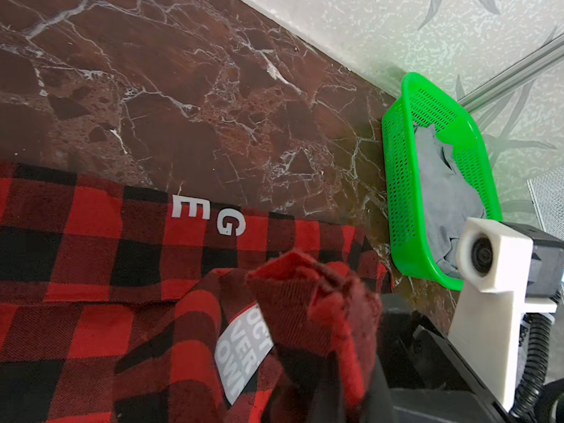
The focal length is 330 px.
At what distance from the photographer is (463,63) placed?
637 millimetres

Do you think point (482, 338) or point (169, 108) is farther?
point (169, 108)

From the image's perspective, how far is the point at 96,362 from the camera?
31.0 cm

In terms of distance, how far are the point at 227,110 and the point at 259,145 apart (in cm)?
5.9

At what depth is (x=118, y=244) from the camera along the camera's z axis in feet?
1.103

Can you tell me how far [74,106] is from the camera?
0.372 metres

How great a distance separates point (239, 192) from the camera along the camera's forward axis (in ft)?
1.420

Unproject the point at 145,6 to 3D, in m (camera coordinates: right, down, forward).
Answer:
(-0.163, -0.239, 0.443)

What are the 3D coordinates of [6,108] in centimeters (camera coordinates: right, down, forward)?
(-23.2, -8.6, 34.6)

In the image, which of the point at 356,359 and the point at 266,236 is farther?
the point at 266,236

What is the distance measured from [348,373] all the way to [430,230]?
21.16 inches

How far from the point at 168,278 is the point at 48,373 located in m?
0.096

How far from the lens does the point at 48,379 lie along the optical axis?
0.978 ft

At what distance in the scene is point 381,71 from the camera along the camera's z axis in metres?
0.681

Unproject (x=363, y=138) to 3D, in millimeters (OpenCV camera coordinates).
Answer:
(151, -125, 590)

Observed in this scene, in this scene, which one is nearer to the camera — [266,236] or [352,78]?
[266,236]

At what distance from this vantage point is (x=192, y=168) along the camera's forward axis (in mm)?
414

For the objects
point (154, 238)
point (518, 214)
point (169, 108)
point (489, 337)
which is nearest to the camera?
point (489, 337)

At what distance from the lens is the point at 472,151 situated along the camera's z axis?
2.125 ft

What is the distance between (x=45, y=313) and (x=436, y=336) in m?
0.291

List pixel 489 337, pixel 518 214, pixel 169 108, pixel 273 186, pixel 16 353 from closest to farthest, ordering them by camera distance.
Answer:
pixel 489 337
pixel 16 353
pixel 169 108
pixel 273 186
pixel 518 214

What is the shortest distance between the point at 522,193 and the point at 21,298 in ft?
2.393

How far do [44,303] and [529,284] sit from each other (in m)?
0.332
